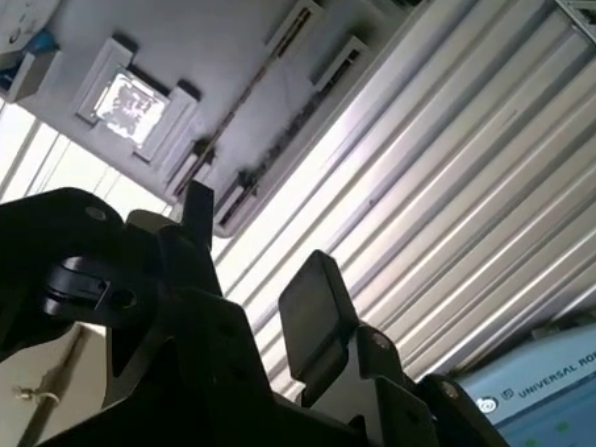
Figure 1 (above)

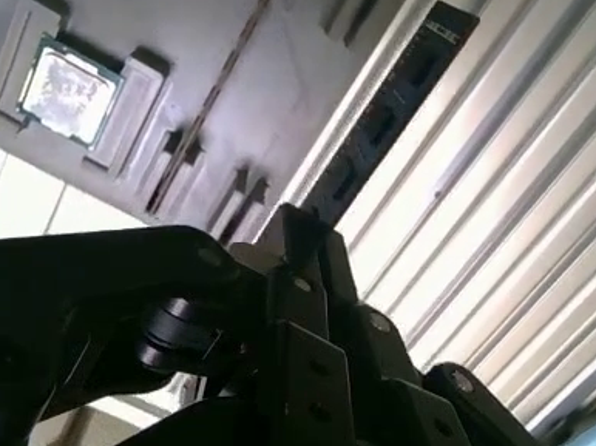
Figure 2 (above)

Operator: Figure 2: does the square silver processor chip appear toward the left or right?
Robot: Left
